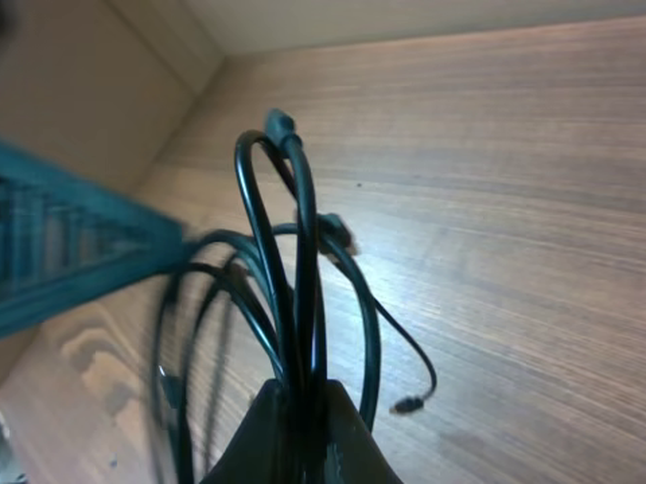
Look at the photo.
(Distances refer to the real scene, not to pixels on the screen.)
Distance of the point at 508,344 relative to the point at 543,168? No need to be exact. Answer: around 0.18 meters
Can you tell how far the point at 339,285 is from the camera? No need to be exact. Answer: around 0.48 meters
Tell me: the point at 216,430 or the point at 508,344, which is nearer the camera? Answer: the point at 508,344
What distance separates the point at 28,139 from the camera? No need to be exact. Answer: around 0.69 meters
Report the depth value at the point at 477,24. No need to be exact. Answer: around 0.57 meters
